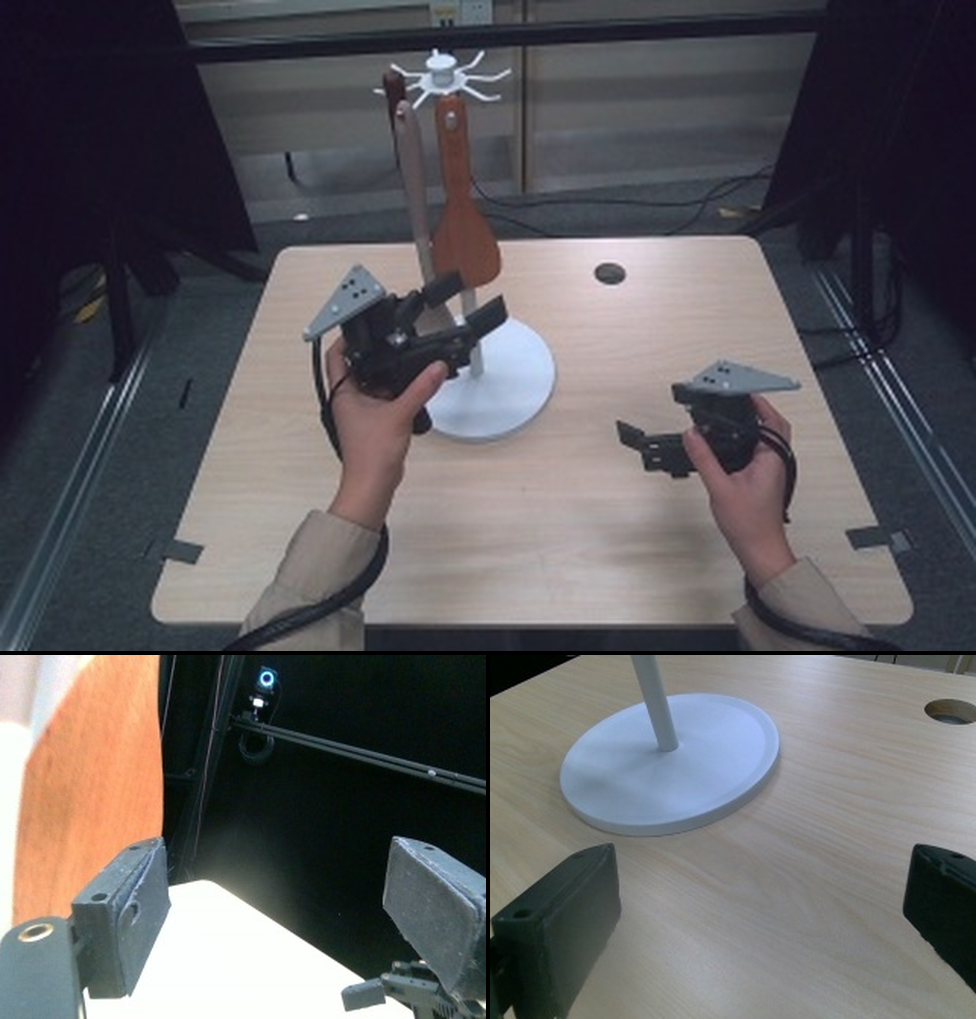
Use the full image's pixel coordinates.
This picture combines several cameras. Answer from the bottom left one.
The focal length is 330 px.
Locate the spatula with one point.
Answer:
[96,769]

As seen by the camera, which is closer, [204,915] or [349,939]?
[204,915]

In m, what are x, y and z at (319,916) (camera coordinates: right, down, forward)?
(0.304, 0.316, 1.304)

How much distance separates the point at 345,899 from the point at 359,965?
9.66 inches

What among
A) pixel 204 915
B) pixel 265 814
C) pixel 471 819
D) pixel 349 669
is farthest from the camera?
pixel 265 814

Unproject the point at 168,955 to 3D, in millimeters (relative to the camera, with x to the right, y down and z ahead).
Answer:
(-102, 163, 449)

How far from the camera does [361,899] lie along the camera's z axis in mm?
1198

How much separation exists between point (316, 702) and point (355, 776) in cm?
33.4

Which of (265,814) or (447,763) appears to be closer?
(447,763)

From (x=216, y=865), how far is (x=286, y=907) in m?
0.407

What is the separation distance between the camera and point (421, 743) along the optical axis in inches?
41.34

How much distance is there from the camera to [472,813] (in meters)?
0.981

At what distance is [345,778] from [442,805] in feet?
1.086

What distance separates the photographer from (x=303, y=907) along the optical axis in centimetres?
134.7

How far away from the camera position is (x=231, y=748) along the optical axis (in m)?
1.484

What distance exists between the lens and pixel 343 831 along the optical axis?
122.4 centimetres

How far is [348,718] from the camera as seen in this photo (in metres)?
1.187

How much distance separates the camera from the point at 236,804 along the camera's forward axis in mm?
1509
